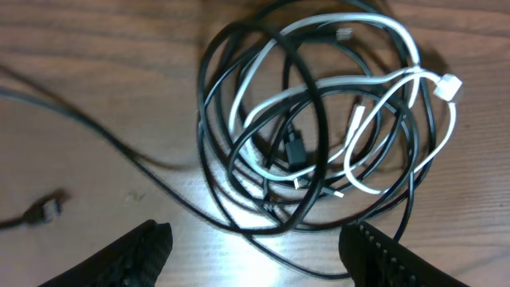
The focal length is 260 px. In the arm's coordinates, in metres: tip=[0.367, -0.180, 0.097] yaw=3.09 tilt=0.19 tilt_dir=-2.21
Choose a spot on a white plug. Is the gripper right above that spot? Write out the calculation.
White plug: at (449, 84)
Where the gripper would land: (241, 152)
Error right in the image ≈ 0.133 m
Error up in the image ≈ 0.050 m
Image right, in the arm's axes = (cos(yaw), sin(yaw)) = (cos(3.09), sin(3.09)) = (-0.999, 0.052)
Image up, in the arm's axes = (-sin(yaw), cos(yaw)) = (-0.052, -0.999)
Move = error right × image right + error up × image up = 0.133 × (-0.999, 0.052) + 0.050 × (-0.052, -0.999) = (-0.135, -0.043) m
Target = tip + move = (0.367, -0.180) + (-0.135, -0.043) = (0.232, -0.223) m
Distance to move = √((-0.135)² + (-0.043)²) = 0.142 m
Lined up (within 0.02 m)? 0.142 ≥ 0.02, so no
